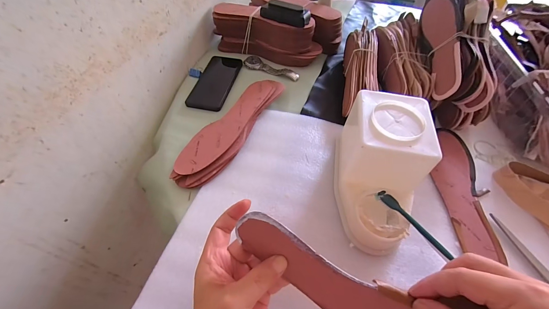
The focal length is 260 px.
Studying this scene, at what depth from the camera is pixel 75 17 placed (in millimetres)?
331

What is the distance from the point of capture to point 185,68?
588 mm

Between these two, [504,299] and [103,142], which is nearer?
[504,299]

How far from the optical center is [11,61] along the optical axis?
283 mm

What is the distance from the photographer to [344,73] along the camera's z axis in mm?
577

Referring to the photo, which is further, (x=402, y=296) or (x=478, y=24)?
(x=478, y=24)

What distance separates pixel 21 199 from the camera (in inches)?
13.30

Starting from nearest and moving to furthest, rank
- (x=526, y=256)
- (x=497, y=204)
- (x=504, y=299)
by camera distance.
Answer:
(x=504, y=299)
(x=526, y=256)
(x=497, y=204)

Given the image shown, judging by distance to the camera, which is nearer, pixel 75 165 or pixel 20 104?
pixel 20 104

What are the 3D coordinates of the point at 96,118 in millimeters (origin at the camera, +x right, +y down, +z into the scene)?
(-284, -58, 406)

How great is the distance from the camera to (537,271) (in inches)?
13.20

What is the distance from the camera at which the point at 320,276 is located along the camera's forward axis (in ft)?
0.818

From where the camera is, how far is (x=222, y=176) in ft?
1.357

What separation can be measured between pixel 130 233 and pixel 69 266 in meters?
0.131

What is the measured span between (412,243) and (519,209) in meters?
0.189

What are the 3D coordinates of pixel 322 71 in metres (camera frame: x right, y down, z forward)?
(0.110, -0.190, 0.591)

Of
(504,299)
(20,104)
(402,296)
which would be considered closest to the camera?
(504,299)

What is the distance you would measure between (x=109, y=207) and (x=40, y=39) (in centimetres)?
30.9

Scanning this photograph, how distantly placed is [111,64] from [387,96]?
1.388 feet

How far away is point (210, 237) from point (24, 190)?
10.75 inches

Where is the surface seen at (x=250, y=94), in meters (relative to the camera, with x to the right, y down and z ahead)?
(-0.047, -0.119, 0.506)

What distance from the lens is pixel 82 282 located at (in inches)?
19.18

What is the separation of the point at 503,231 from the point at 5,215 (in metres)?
0.666
